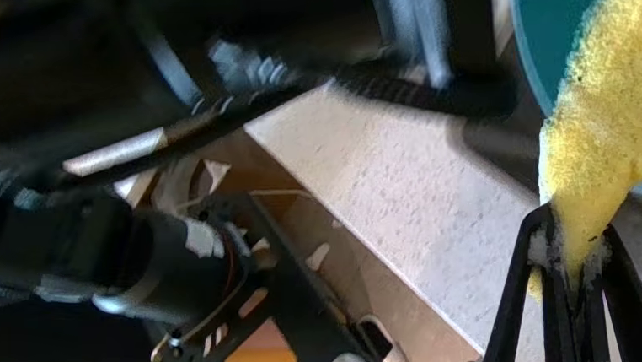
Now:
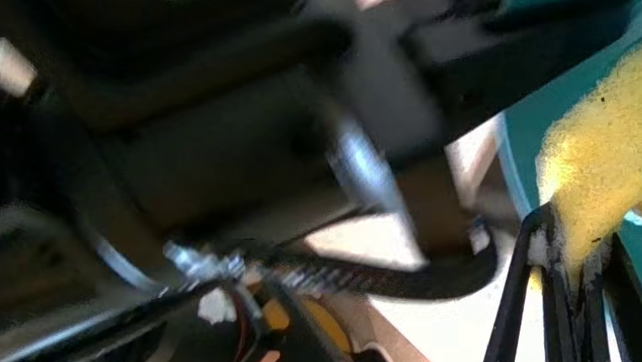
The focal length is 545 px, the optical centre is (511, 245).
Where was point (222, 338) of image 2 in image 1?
[209, 273]
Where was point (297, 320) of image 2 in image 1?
[286, 258]
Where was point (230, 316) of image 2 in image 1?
[218, 251]
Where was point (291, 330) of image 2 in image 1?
[280, 268]
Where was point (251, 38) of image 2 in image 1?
out of view
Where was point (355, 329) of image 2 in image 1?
[351, 301]
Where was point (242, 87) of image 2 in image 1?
out of view
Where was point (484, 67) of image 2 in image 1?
out of view
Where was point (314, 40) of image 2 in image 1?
out of view
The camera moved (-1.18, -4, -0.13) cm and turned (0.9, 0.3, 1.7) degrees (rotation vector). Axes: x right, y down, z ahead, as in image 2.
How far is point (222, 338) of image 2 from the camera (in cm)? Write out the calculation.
Match in image 1: (209, 273)
Lens distortion: small
Corrected for the turn = (209, 273) rotated by (-0.9, -0.3, -1.7) degrees = (206, 291)
Parallax in y = 291 - 338 = -47 px
Pixels from centre = 291 - 245 = 46 px
Depth = (focal length · move down - pixels from centre · move ahead) / parallax = (545 · (-4) - 46 · (-0.13)) / (-47) = (-2180 - (-5.98)) / (-47) = -2174.02 / (-47) = 46.3 cm
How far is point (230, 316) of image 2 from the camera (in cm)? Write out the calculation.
Match in image 1: (218, 251)
Lens distortion: small
Corrected for the turn = (218, 251) rotated by (-0.9, -0.3, -1.7) degrees = (215, 268)
Parallax in y = 268 - 316 = -48 px
Pixels from centre = 268 - 245 = 23 px
Depth = (focal length · move down - pixels from centre · move ahead) / parallax = (545 · (-4) - 23 · (-0.13)) / (-48) = (-2180 - (-2.99)) / (-48) = -2177.01 / (-48) = 45.4 cm
